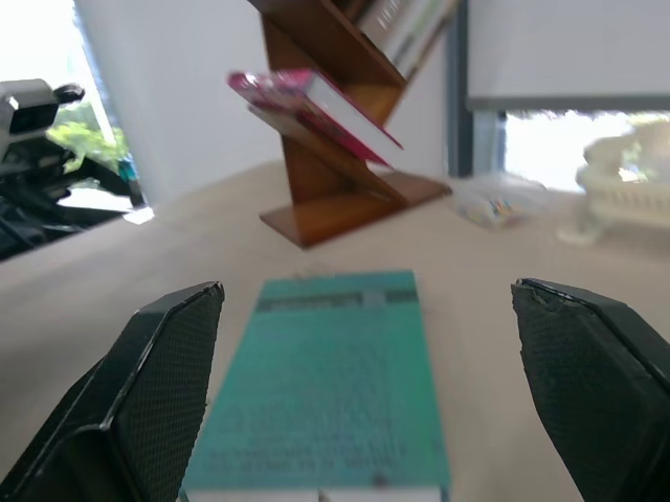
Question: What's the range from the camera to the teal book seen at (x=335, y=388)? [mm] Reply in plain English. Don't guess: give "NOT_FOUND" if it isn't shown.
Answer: Measured from the camera, the teal book seen at (x=335, y=388) is 303 mm away.

